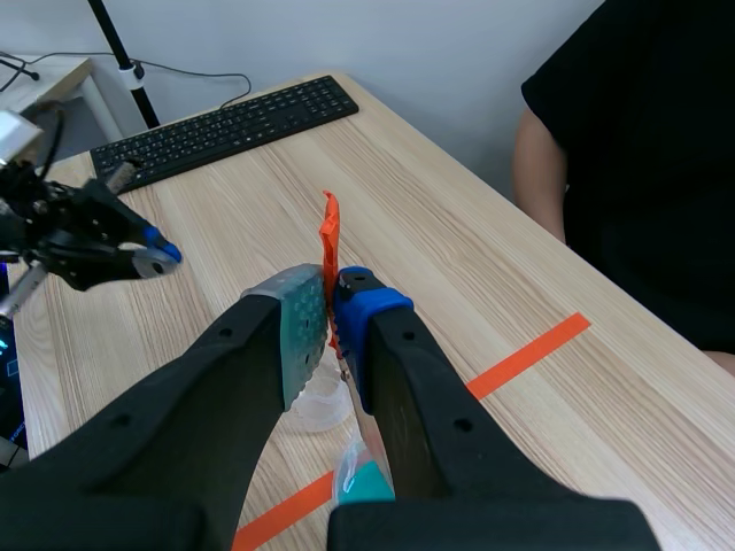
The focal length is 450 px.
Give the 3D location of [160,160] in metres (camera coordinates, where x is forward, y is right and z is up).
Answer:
(0.678, -0.325, 0.173)

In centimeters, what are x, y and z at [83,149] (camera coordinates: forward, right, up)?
(105.2, -69.1, 29.4)

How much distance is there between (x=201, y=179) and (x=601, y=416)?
598 millimetres

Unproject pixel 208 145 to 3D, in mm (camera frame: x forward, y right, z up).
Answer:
(698, -259, 201)

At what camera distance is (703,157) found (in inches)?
20.10

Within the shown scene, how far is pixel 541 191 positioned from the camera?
2.311 feet

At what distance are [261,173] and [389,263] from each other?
260 millimetres

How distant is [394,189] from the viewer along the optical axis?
2.077 ft

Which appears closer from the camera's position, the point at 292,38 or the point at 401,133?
the point at 401,133

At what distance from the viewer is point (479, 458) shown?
0.060 metres

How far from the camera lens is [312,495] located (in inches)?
15.20

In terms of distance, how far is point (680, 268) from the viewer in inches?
22.68

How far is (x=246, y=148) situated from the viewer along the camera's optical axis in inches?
27.73

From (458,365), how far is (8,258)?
1.326ft

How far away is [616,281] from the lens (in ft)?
2.043

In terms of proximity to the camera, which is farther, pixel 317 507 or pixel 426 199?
pixel 426 199

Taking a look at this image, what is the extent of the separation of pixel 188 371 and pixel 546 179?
2.350ft

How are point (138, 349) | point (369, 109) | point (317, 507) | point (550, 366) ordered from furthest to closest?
point (369, 109), point (138, 349), point (550, 366), point (317, 507)

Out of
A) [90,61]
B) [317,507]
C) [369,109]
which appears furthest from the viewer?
[90,61]

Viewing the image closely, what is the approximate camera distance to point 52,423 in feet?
1.430

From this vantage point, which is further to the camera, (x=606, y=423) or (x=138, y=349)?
(x=138, y=349)

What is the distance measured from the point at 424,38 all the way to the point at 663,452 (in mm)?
723

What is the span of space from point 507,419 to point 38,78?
41.19 inches
